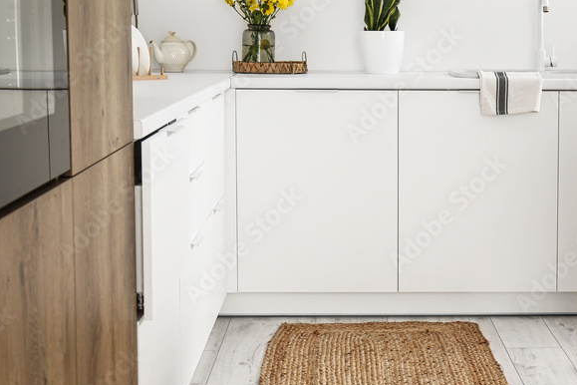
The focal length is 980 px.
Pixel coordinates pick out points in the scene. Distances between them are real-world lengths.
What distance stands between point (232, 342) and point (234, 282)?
0.34 metres

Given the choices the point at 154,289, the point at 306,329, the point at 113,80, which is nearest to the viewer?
the point at 113,80

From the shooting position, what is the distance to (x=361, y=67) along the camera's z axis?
13.9 ft

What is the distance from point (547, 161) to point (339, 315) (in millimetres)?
993

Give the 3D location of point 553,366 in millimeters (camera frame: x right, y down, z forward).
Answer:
(868, 569, 3165)

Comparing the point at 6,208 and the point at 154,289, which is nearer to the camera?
the point at 6,208

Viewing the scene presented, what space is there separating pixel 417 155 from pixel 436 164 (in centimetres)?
8

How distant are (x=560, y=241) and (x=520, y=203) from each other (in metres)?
0.21

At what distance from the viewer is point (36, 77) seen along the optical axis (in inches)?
53.2

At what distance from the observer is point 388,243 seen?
3748 millimetres

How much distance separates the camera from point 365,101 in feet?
12.0

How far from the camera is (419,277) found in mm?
3755

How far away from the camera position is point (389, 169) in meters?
3.70

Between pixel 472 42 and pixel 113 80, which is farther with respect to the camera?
pixel 472 42

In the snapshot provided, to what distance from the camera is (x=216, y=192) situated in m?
3.41

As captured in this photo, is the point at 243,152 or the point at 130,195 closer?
the point at 130,195

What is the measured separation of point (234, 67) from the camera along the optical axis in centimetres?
389

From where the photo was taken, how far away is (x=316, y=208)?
374 centimetres

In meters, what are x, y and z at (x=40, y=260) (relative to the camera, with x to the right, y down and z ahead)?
(-0.34, 0.09, 1.35)

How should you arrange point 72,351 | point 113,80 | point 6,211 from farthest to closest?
point 113,80 → point 72,351 → point 6,211

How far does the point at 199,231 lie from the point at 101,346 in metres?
1.21

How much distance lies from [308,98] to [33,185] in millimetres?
2413

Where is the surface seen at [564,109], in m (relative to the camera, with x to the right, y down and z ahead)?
(1.03, -0.31, 3.63)
